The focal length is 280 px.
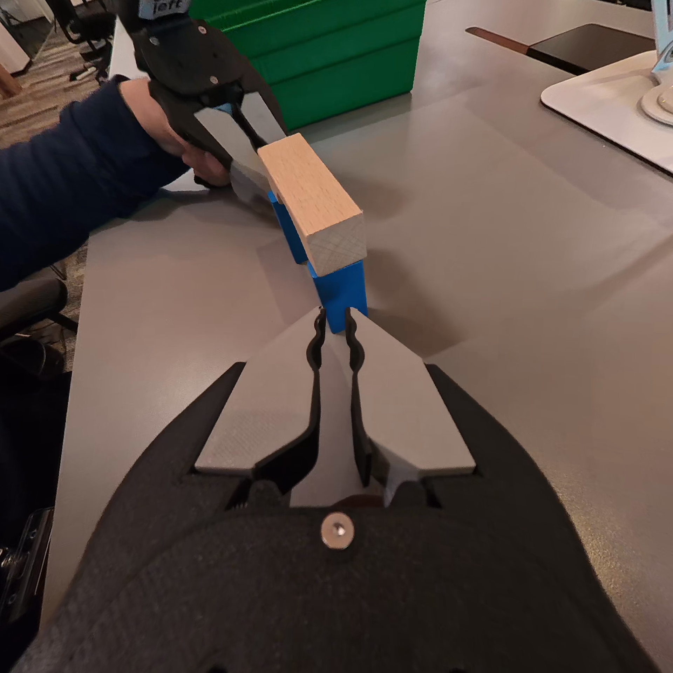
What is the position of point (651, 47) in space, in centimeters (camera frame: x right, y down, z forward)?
(36.7, -33.7, 32.9)

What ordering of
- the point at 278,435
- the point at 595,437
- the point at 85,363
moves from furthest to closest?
the point at 85,363 → the point at 595,437 → the point at 278,435

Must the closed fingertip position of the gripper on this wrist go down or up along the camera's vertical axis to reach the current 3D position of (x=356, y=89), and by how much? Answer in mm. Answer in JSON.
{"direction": "up", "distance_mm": 285}

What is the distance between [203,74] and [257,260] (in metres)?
0.141

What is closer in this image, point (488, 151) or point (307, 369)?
point (307, 369)

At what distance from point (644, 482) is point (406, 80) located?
0.448 meters

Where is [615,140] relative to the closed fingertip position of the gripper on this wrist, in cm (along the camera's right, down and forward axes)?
(25.2, -16.3, 10.3)

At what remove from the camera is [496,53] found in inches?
15.03

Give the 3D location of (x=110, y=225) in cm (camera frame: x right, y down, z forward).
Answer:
(-25.6, -12.6, 32.0)

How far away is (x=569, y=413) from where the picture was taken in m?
0.157

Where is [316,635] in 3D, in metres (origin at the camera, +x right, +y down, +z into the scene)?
(-0.003, 0.041, 0.039)

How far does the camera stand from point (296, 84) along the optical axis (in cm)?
32.1

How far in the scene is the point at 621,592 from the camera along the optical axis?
0.395 ft

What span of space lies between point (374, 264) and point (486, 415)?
0.176m

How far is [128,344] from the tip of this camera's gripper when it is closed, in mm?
189

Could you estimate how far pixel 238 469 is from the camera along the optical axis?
63mm

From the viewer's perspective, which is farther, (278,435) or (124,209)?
(124,209)

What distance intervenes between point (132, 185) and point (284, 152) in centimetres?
24.2

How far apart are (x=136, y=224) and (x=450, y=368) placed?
0.354 meters

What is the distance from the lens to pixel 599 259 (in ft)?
0.662

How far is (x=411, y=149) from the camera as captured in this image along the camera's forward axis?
0.995ft

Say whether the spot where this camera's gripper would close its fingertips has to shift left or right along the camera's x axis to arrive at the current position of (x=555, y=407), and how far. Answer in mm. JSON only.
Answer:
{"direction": "right", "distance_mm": 124}

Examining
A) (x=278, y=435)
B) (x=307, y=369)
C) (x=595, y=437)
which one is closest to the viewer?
(x=278, y=435)

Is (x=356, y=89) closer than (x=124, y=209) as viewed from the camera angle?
No

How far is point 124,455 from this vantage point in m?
0.185

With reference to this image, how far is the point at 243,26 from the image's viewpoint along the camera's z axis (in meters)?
0.265

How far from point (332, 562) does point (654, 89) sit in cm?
47.4
